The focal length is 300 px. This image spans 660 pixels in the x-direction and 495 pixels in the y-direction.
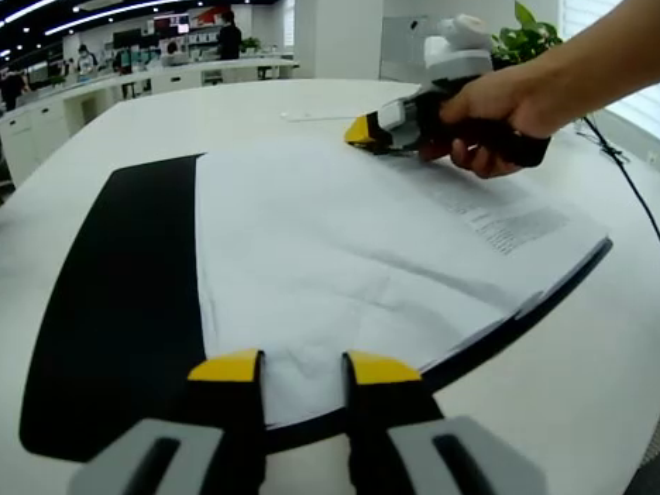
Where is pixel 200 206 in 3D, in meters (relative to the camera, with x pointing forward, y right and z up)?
(0.221, -0.103, 0.032)

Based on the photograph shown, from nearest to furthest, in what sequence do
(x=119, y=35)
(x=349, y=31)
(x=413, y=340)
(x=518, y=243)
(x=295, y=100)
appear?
(x=413, y=340) < (x=518, y=243) < (x=295, y=100) < (x=349, y=31) < (x=119, y=35)

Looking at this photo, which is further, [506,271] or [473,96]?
[473,96]

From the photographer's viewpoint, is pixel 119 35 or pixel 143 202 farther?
pixel 119 35

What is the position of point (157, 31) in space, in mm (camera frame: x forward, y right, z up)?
(3146, -2677, 3360)

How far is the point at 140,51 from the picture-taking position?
12.243ft

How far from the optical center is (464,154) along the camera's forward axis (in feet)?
0.778

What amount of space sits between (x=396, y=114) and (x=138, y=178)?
273 millimetres

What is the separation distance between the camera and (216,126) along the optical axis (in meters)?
0.415

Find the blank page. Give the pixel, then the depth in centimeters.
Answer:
[329, 248], 18.4 centimeters

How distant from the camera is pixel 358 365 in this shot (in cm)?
10.4

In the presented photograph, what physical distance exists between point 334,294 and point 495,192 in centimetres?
20.3

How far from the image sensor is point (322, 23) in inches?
83.86

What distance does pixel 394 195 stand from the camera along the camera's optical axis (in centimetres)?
23.9

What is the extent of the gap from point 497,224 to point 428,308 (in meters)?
0.114

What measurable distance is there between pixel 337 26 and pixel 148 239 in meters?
2.876

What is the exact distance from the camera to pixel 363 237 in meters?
0.193

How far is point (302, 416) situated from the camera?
0.341 ft
